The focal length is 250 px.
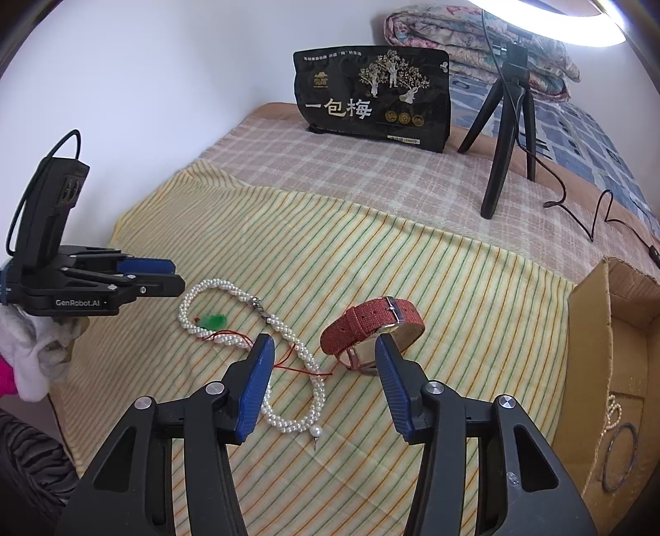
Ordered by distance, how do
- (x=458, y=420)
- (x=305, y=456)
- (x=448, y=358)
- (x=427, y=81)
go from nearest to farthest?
(x=458, y=420) → (x=305, y=456) → (x=448, y=358) → (x=427, y=81)

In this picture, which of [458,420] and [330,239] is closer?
[458,420]

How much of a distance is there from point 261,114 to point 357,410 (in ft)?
1.823

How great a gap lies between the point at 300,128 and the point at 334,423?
0.432m

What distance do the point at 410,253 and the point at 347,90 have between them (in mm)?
261

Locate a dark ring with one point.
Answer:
(619, 456)

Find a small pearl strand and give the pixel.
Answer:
(612, 412)

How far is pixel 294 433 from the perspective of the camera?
148 mm

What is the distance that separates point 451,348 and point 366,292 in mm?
79

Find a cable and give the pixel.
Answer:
(578, 221)

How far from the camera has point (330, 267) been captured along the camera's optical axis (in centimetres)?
21.7

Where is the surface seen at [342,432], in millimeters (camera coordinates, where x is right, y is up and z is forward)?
(12, -104, 143)

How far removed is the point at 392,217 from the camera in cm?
23.3

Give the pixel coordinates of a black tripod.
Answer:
[507,136]

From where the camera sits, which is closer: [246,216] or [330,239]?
[330,239]

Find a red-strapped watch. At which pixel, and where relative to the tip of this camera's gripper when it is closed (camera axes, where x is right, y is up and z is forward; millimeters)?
(371, 325), offset (24, 9, 2)

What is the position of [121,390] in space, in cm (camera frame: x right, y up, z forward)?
(-21.2, -12.2, 18.0)

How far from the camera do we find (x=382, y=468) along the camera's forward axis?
12.4cm

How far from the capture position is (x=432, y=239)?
216 mm

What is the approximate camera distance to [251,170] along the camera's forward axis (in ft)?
1.099

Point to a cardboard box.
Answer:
(610, 371)

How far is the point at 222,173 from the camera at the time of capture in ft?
1.098

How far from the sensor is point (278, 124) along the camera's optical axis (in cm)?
42.2
